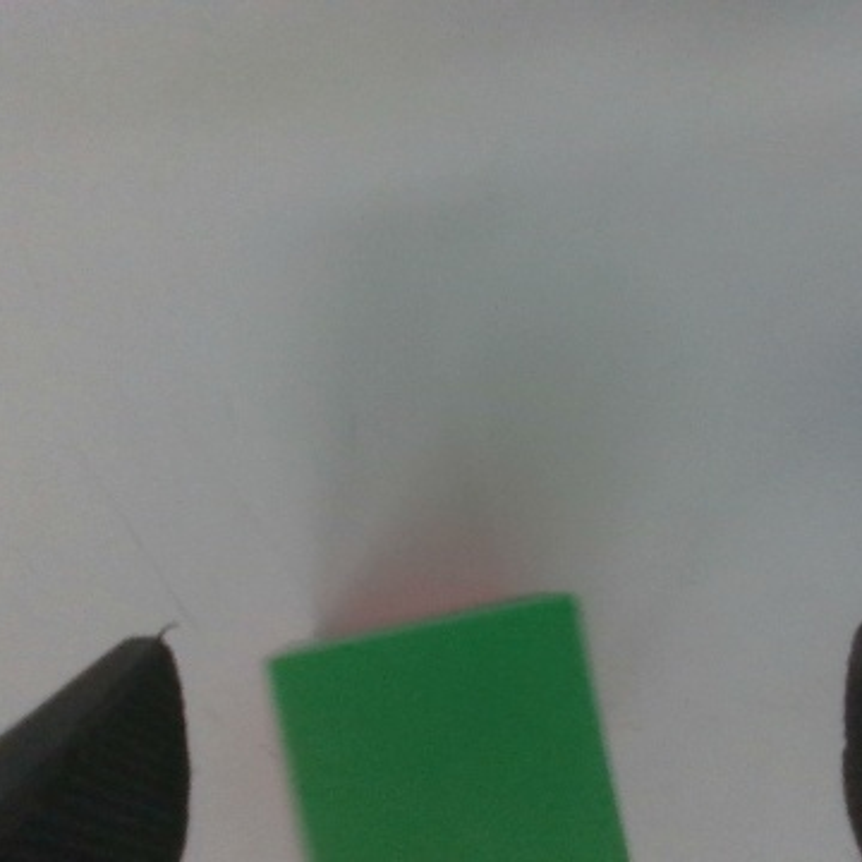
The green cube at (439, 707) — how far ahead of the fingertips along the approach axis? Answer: 5.4 centimetres from the fingertips.
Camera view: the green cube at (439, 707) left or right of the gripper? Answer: Going by the photo, left.
